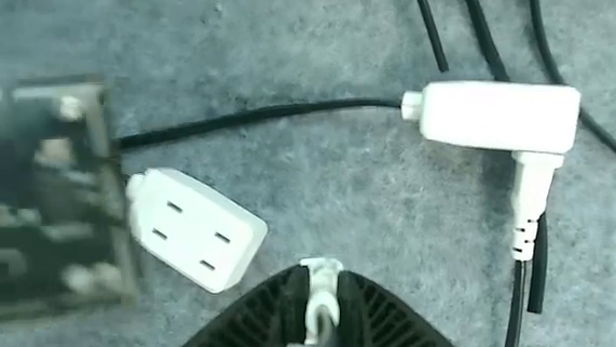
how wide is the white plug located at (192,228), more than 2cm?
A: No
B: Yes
B
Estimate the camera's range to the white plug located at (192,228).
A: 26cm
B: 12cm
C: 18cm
C
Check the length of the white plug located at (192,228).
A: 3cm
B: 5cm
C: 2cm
B
